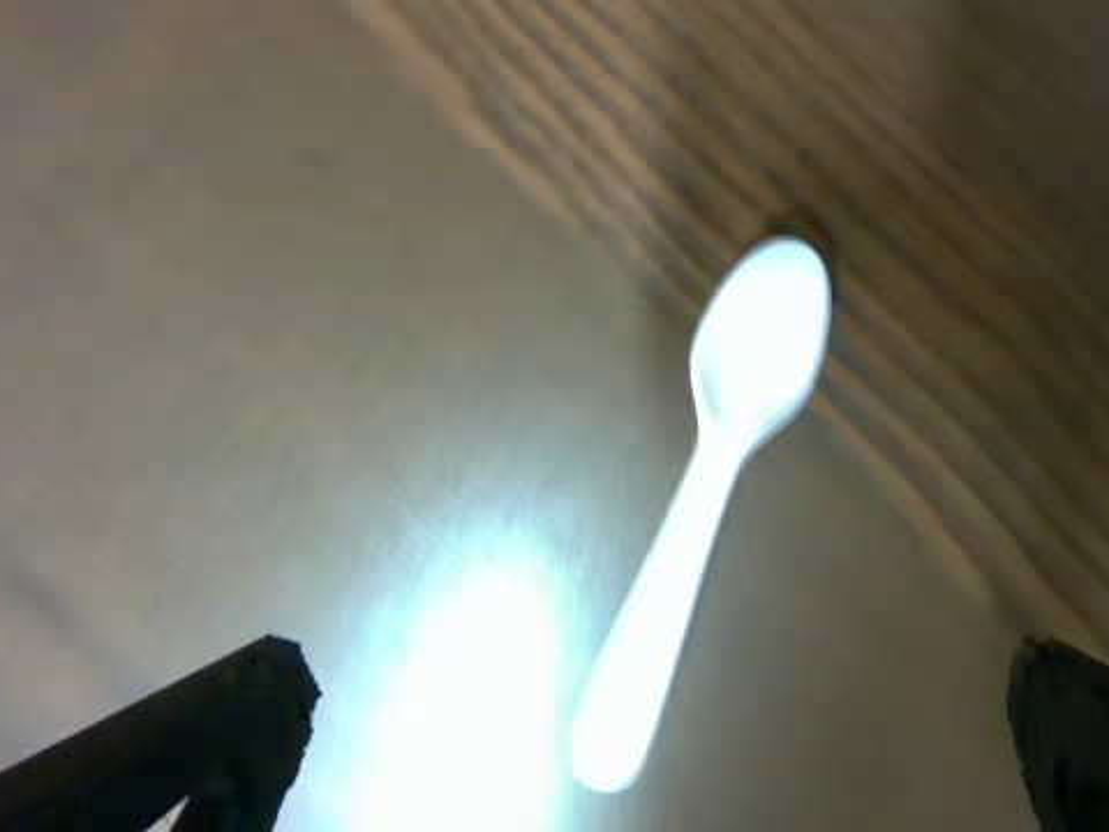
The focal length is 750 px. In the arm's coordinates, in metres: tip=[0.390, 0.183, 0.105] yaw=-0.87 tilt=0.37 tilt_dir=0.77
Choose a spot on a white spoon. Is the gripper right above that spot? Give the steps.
White spoon: pixel (768, 320)
Going straight down, the gripper lands at: (660, 504)
Error right in the picture ≈ 0.028 m
Error up in the picture ≈ 0.051 m
Picture right, in the arm's axes = (cos(yaw), sin(yaw)) = (cos(-0.87), sin(-0.87)) = (0.645, -0.764)
Picture up, in the arm's axes = (-sin(yaw), cos(yaw)) = (0.764, 0.645)
Move = error right × picture right + error up × picture up = 0.028 × (0.645, -0.764) + 0.051 × (0.764, 0.645) = (0.057, 0.012) m
New position = tip + move = (0.390, 0.183) + (0.057, 0.012) = (0.447, 0.195) m
Distance to move = √(0.057² + 0.012²) = 0.058 m
Lined up (within 0.02 m)? 0.058 ≥ 0.02, so no
